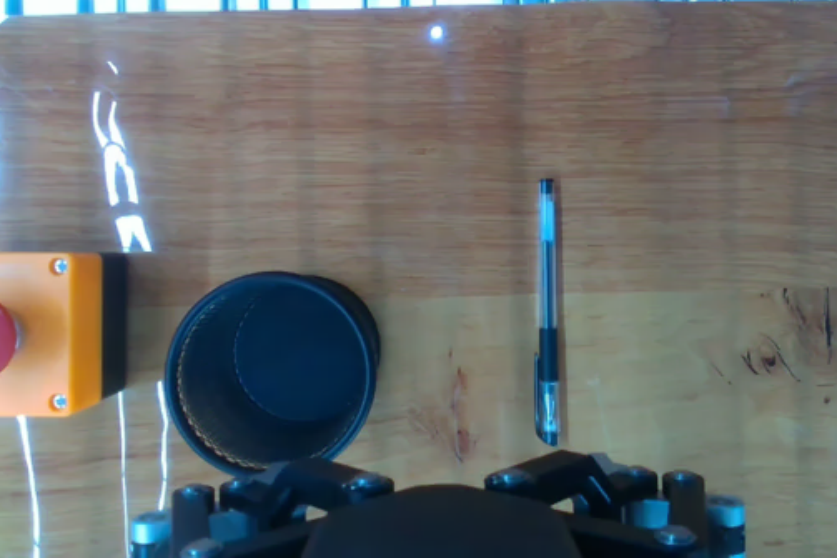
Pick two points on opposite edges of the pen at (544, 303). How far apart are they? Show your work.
True span ~ 14.3 cm
Opposite edges: (543, 180), (547, 443)
Span in the image = sqrt((547 - 543)**2 + (443 - 180)**2) = 263 px
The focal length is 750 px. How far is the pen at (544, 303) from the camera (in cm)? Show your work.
Depth = focal length * true span / span in the image = 750 * 14.3 / 263 = 40.8 cm
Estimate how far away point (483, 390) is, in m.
0.410
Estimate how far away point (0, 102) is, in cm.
40.7
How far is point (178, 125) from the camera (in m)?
0.408
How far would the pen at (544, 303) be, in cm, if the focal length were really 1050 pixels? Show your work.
Depth = focal length * true span / span in the image = 1050 * 14.3 / 263 = 57.1 cm
